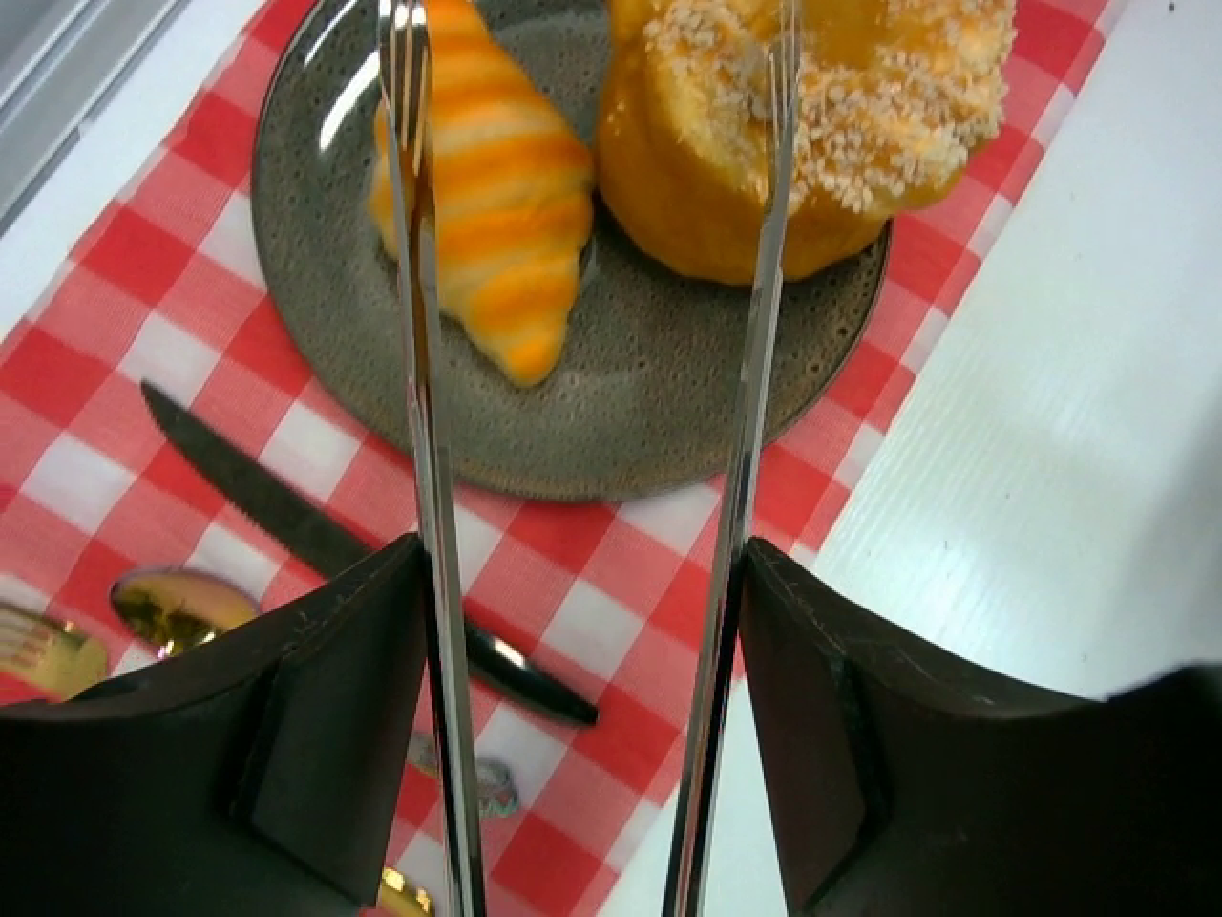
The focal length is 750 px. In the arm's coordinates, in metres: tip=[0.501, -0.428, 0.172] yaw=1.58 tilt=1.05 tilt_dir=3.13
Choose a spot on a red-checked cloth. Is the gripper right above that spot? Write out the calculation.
Red-checked cloth: at (596, 587)
Where the gripper would land: (589, 571)
Error right in the image ≈ 0.003 m
Error up in the image ≈ -0.006 m
Image right, in the arm's axes = (cos(yaw), sin(yaw)) = (cos(1.58), sin(1.58)) = (-0.009, 1.000)
Image up, in the arm's axes = (-sin(yaw), cos(yaw)) = (-1.000, -0.009)
Move = error right × image right + error up × image up = 0.003 × (-0.009, 1.000) + (-0.006) × (-1.000, -0.009) = (0.006, 0.003) m
Goal = tip + move = (0.501, -0.428) + (0.006, 0.003) = (0.507, -0.425) m
Length of the move = √(0.006² + 0.003²) = 0.007 m
Lined up (within 0.02 m)? 0.007 < 0.02, so yes
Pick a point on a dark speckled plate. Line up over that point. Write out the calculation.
Dark speckled plate: at (631, 419)
Where the gripper would land: (589, 571)
Error right in the image ≈ 0.017 m
Error up in the image ≈ 0.057 m
Image right, in the arm's axes = (cos(yaw), sin(yaw)) = (cos(1.58), sin(1.58)) = (-0.009, 1.000)
Image up, in the arm's axes = (-sin(yaw), cos(yaw)) = (-1.000, -0.009)
Move = error right × image right + error up × image up = 0.017 × (-0.009, 1.000) + 0.057 × (-1.000, -0.009) = (-0.057, 0.016) m
Goal = tip + move = (0.501, -0.428) + (-0.057, 0.016) = (0.444, -0.412) m
Length of the move = √((-0.057)² + 0.016²) = 0.059 m
Lined up already (within 0.02 m)? 0.059 ≥ 0.02, so no
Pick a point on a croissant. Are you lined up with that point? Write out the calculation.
Croissant: at (510, 163)
Where the gripper would land: (589, 571)
Error right in the image ≈ -0.026 m
Error up in the image ≈ 0.137 m
Image right, in the arm's axes = (cos(yaw), sin(yaw)) = (cos(1.58), sin(1.58)) = (-0.009, 1.000)
Image up, in the arm's axes = (-sin(yaw), cos(yaw)) = (-1.000, -0.009)
Move = error right × image right + error up × image up = -0.026 × (-0.009, 1.000) + 0.137 × (-1.000, -0.009) = (-0.137, -0.027) m
Goal = tip + move = (0.501, -0.428) + (-0.137, -0.027) = (0.364, -0.455) m
Length of the move = √((-0.137)² + (-0.027)²) = 0.140 m
Lined up (within 0.02 m)? 0.140 ≥ 0.02, so no
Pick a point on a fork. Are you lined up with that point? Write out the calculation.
Fork: at (48, 650)
Where the gripper would land: (589, 571)
Error right in the image ≈ -0.200 m
Error up in the image ≈ -0.027 m
Image right, in the arm's axes = (cos(yaw), sin(yaw)) = (cos(1.58), sin(1.58)) = (-0.009, 1.000)
Image up, in the arm's axes = (-sin(yaw), cos(yaw)) = (-1.000, -0.009)
Move = error right × image right + error up × image up = -0.200 × (-0.009, 1.000) + (-0.027) × (-1.000, -0.009) = (0.029, -0.200) m
Goal = tip + move = (0.501, -0.428) + (0.029, -0.200) = (0.530, -0.628) m
Length of the move = √(0.029² + (-0.200)²) = 0.202 m
Lined up (within 0.02 m)? 0.202 ≥ 0.02, so no
